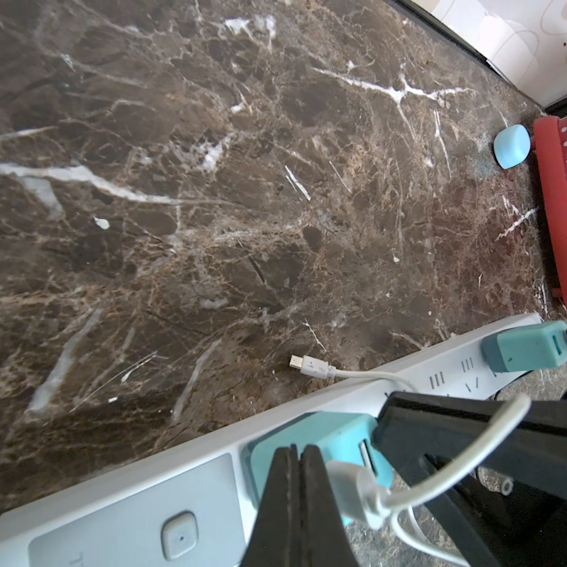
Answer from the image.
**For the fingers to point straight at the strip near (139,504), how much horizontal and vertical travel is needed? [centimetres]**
left by 5; down by 3

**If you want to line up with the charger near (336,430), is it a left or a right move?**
right

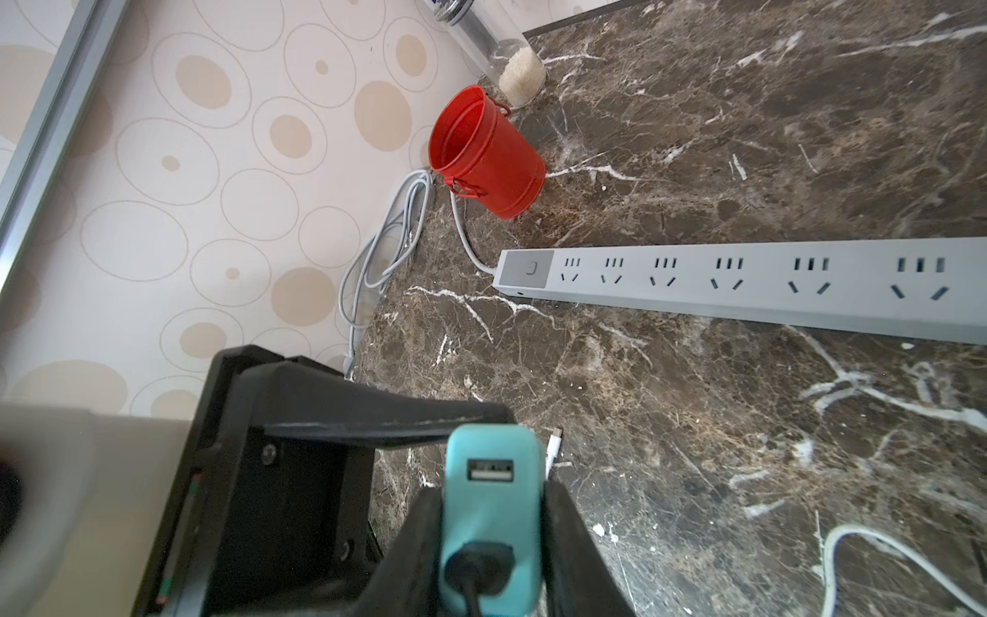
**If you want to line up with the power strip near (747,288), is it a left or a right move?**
right

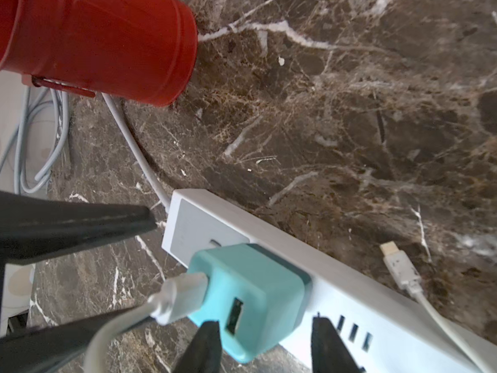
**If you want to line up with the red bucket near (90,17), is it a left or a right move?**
left

